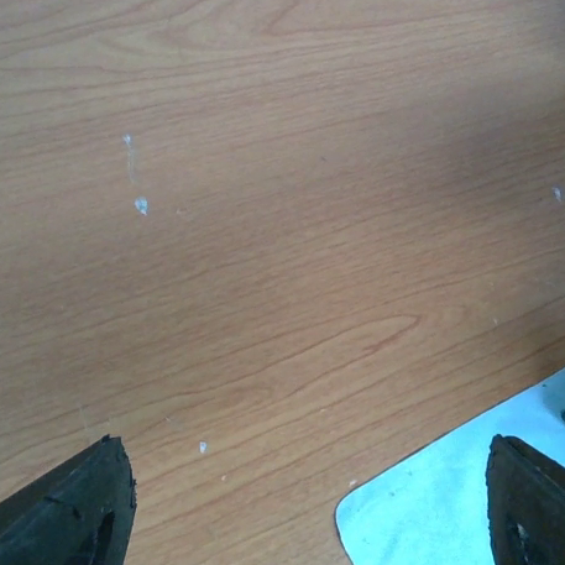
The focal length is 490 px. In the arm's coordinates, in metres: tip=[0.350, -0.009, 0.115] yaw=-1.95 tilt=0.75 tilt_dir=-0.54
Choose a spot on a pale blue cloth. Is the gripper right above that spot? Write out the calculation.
Pale blue cloth: at (413, 526)
Where the gripper would land: (269, 455)
Error right in the image ≈ 0.059 m
Error up in the image ≈ -0.027 m
Image right, in the arm's axes = (cos(yaw), sin(yaw)) = (cos(-1.95), sin(-1.95)) = (-0.370, -0.929)
Image up, in the arm's axes = (-sin(yaw), cos(yaw)) = (0.929, -0.370)
Move = error right * image right + error up * image up = 0.059 * (-0.370, -0.929) + (-0.027) * (0.929, -0.370) = (-0.047, -0.045) m
Goal = tip + move = (0.350, -0.009) + (-0.047, -0.045) = (0.303, -0.054) m
Distance to move = sqrt((-0.047)^2 + (-0.045)^2) = 0.065 m
Lined up (within 0.02 m)? 0.065 >= 0.02, so no
